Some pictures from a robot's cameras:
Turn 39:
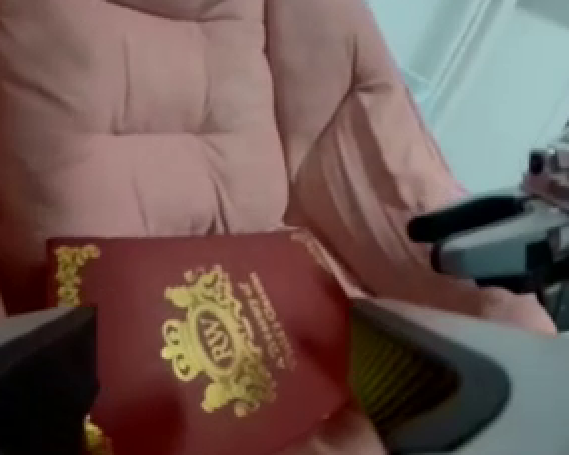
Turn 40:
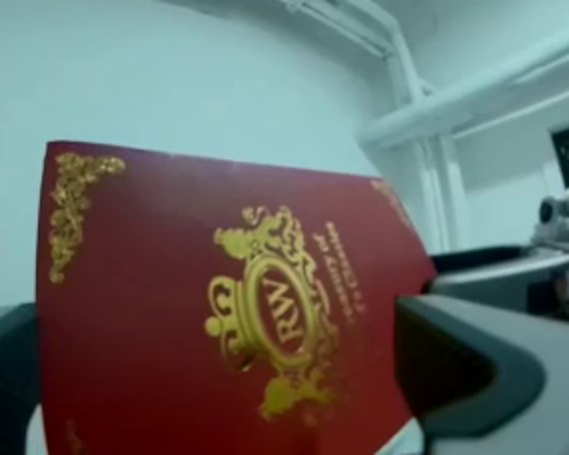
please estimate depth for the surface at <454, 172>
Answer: 211.3 cm
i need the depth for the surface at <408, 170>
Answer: 263.0 cm
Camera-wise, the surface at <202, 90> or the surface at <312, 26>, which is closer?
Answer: the surface at <202, 90>
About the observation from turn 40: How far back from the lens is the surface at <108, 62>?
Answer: 110.4 cm
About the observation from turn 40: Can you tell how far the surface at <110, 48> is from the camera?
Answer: 111.0 cm
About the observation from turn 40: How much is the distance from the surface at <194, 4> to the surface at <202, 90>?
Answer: 62.4 cm
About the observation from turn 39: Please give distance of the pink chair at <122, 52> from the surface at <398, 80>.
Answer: 38.1 cm
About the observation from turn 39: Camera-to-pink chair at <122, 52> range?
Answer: 23.5 cm
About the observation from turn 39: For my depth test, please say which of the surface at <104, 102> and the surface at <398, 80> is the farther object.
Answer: the surface at <398, 80>
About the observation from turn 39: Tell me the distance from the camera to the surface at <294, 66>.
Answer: 38.7 cm
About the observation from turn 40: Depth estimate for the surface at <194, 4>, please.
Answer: 143.9 cm
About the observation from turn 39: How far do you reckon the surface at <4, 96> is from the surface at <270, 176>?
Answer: 31.9 cm
